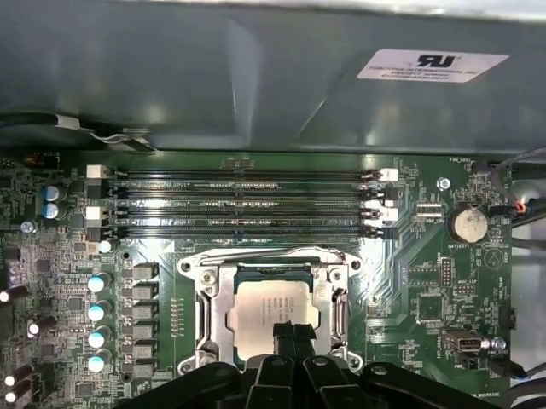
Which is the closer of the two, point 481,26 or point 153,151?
point 481,26

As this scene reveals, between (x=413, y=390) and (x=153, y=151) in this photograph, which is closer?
(x=413, y=390)

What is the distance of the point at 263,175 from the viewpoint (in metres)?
0.19

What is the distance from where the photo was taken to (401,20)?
0.06 metres

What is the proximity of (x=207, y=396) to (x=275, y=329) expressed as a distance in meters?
0.06

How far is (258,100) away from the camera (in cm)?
11.0

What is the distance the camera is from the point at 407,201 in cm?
19.6

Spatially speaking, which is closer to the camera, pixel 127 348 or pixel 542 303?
pixel 127 348

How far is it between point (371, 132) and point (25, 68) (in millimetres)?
126

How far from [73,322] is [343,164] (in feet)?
0.56

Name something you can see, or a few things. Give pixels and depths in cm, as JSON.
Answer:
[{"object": "cpu", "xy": [265, 306], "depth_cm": 18.1}, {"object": "round coin battery", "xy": [467, 223], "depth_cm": 19.2}, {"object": "green motherboard", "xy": [409, 281], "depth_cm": 19.6}, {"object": "grey case wall", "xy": [212, 76], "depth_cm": 9.3}]

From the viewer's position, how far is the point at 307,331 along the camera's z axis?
14.6 centimetres

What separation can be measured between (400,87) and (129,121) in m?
0.11

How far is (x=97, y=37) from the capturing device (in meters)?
0.07

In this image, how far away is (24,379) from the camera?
172mm

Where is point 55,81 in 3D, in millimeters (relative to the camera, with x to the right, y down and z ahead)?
(-65, -38, 100)

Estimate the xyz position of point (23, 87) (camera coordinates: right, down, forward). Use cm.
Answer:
(-7.8, -3.8, 10.4)

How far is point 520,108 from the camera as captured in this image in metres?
0.11
